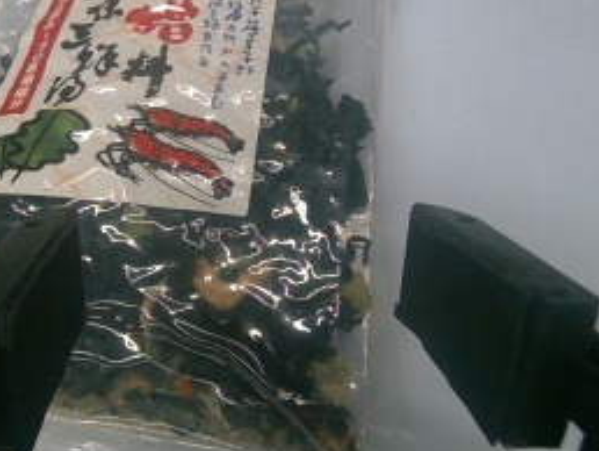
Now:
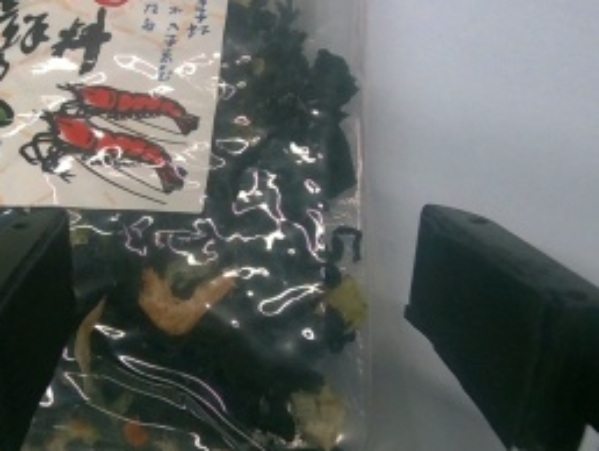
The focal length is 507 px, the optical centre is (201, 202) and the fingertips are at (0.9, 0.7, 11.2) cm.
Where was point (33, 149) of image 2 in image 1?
[107, 156]
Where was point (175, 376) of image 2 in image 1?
[221, 340]
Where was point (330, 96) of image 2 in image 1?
[350, 132]
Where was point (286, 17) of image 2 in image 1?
[314, 63]
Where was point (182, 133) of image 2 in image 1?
[230, 152]
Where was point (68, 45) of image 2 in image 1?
[136, 72]
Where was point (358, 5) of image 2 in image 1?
[376, 61]
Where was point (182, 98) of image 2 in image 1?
[231, 124]
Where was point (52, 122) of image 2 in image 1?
[123, 134]
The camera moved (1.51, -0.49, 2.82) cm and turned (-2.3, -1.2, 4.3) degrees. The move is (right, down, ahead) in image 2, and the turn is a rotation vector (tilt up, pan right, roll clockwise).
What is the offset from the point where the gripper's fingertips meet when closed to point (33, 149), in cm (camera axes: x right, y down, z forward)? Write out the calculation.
Same point in image 1: (107, 156)
Lens distortion: small
Corrected for the turn = (107, 156) rotated by (2.3, 1.2, -4.3) degrees = (114, 142)
Parallax in x = 114 - 33 = 81 px
Pixels from centre = 114 - 201 = -87 px
Depth = (focal length · move right - pixels from centre · move ahead) / parallax = (507 · 1.51 - (-87) · 2.82) / 81 = (765.57 - (-245.34)) / 81 = 1010.91 / 81 = 12.5 cm
Right of the camera = (x - centre x) · depth / focal length = (33 - 201) · 12.5 / 507 = -4.1 cm
Down from the camera = (y - centre y) · depth / focal length = (149 - 202) · 12.5 / 507 = -1.3 cm
Offset = (right, down, depth) - fingertips = (-4.1, -1.3, 12.5) - (0.9, 0.7, 11.2) = (-5.0, -2.0, 1.3) cm
Between the fingers? no
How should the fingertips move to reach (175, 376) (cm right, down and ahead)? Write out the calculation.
Same point in image 1: (221, 340)
Lens distortion: small
Corrected for the turn = (221, 340) rotated by (2.3, 1.2, -4.3) degrees = (241, 316)
Parallax in x = 241 - 175 = 66 px
Pixels from centre = 241 - 201 = 40 px
Depth = (focal length · move right - pixels from centre · move ahead) / parallax = (507 · 1.51 - 40 · 2.82) / 66 = (765.57 - 112.8) / 66 = 652.77 / 66 = 9.9 cm
Right of the camera = (x - centre x) · depth / focal length = (175 - 201) · 9.9 / 507 = -0.5 cm
Down from the camera = (y - centre y) · depth / focal length = (376 - 202) · 9.9 / 507 = 3.4 cm
Offset = (right, down, depth) - fingertips = (-0.5, 3.4, 9.9) - (0.9, 0.7, 11.2) = (-1.4, 2.7, -1.3) cm
Between the fingers? no
